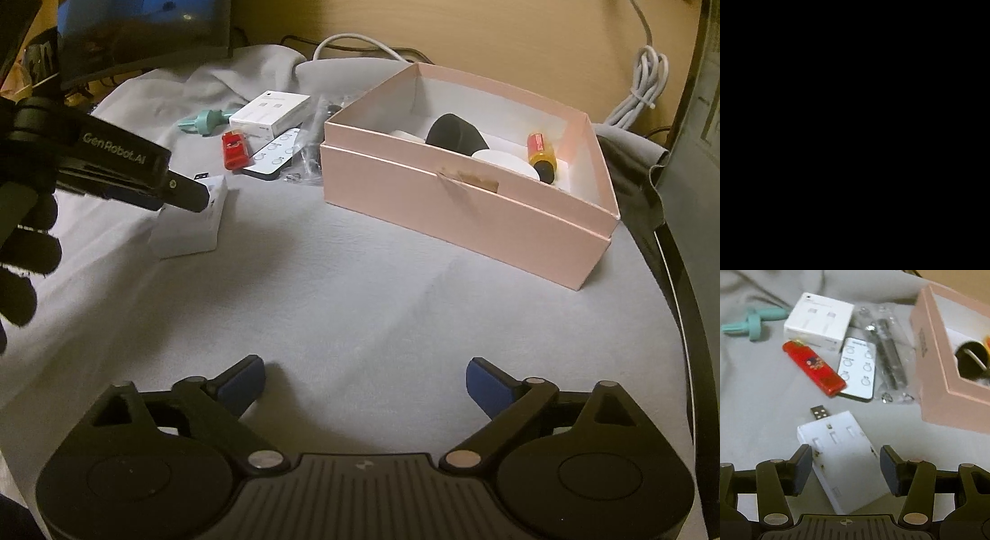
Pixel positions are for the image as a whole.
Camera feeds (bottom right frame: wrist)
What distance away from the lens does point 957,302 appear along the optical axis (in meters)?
0.319

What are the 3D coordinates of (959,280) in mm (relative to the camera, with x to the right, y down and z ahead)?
(197, -225, 368)

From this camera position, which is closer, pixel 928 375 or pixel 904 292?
pixel 928 375

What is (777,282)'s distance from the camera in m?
0.280

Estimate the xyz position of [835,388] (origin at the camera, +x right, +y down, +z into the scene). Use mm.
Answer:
(-18, -15, 220)

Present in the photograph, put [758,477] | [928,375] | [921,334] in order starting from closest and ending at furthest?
[758,477] < [928,375] < [921,334]

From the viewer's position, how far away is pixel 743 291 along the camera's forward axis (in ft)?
0.922

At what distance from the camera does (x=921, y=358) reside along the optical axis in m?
0.275

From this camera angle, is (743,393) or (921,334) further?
(921,334)

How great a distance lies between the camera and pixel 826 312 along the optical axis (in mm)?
262

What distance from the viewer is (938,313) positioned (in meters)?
0.257

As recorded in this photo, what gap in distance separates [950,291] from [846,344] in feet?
0.609

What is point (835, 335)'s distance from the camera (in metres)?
0.247

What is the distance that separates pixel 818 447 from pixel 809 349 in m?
0.112

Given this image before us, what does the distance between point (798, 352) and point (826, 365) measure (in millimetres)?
34

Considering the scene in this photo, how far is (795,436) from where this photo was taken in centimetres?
19.1
